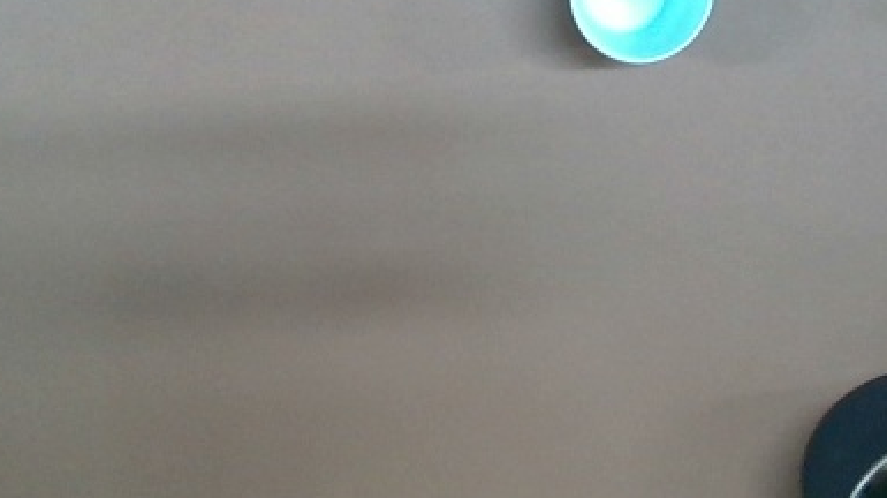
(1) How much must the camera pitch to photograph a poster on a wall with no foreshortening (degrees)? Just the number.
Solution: 73
